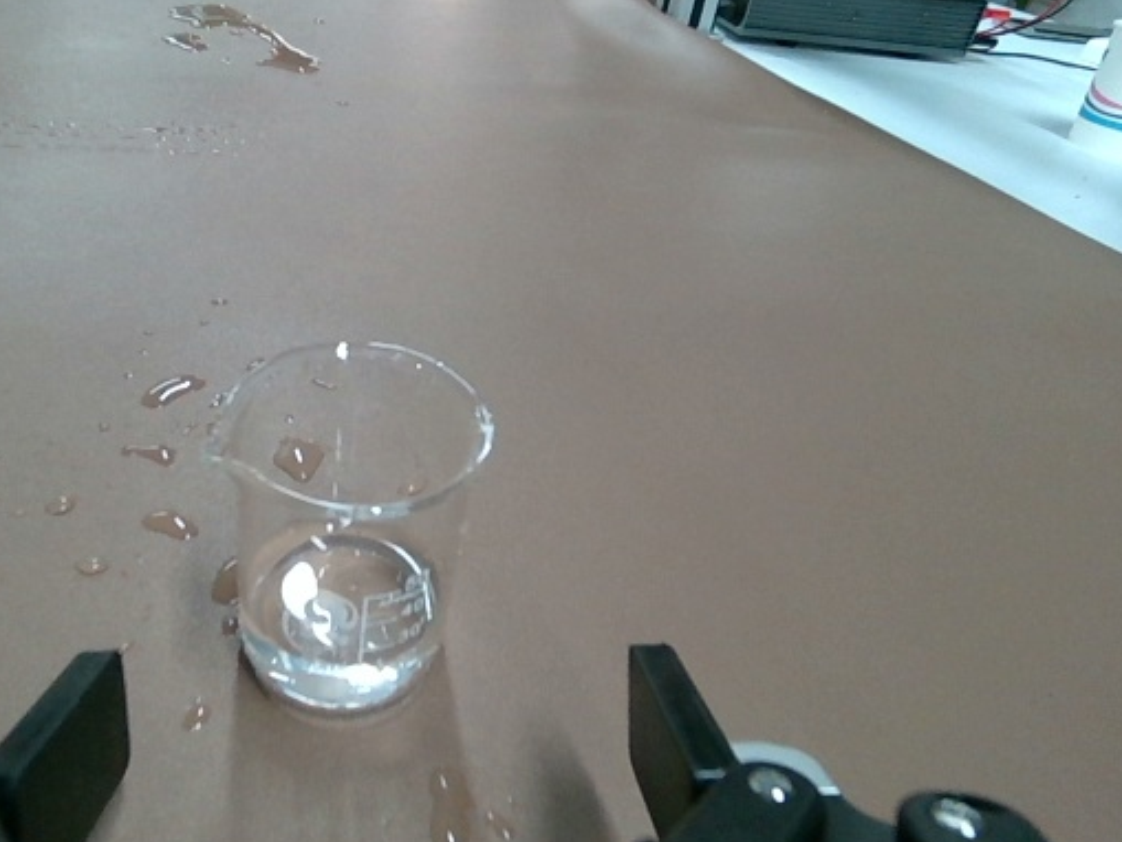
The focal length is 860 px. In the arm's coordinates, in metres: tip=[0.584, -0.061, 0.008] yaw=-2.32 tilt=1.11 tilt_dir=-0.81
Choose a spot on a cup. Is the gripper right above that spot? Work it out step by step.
Cup: pixel (351, 444)
Spot straight below the gripper: (372, 724)
Offset right in the image ≈ -0.010 m
Offset up in the image ≈ 0.086 m
Image right, in the arm's axes = (cos(yaw), sin(yaw)) = (cos(-2.32), sin(-2.32)) = (-0.681, -0.732)
Image up, in the arm's axes = (-sin(yaw), cos(yaw)) = (0.732, -0.681)
Move = offset right · image right + offset up · image up = -0.010 · (-0.681, -0.732) + 0.086 · (0.732, -0.681) = (0.070, -0.051) m
Goal = tip + move = (0.584, -0.061) + (0.070, -0.051) = (0.654, -0.112) m
Distance to move = √(0.070² + (-0.051)²) = 0.087 m
Lined up (within 0.02 m)? 0.087 ≥ 0.02, so no
